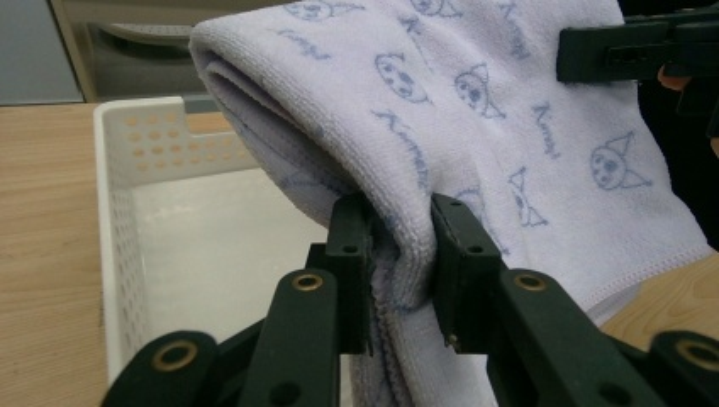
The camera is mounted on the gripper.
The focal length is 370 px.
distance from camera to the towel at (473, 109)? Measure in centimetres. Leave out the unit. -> 16.0
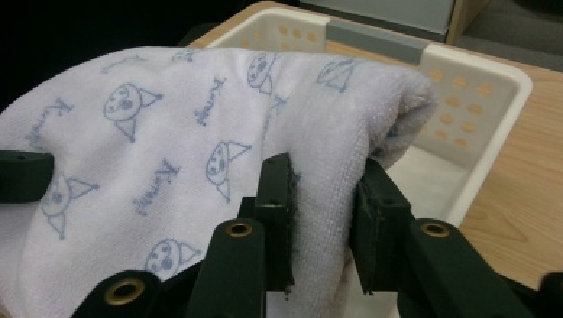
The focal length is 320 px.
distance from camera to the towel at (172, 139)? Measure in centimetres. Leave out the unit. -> 14.8
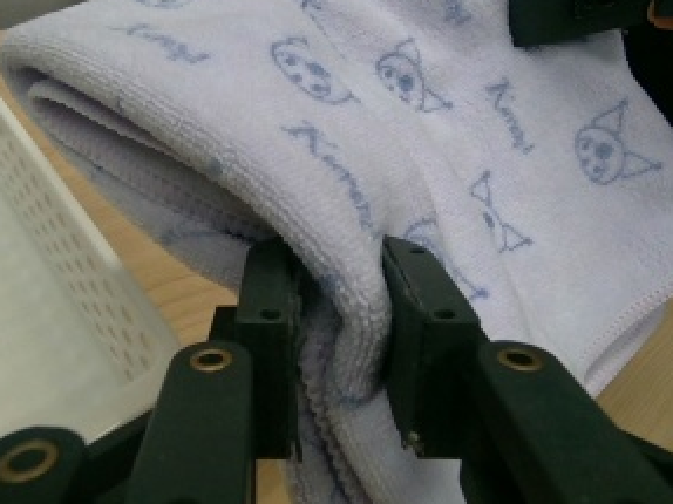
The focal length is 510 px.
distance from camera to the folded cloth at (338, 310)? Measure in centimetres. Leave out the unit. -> 9.1
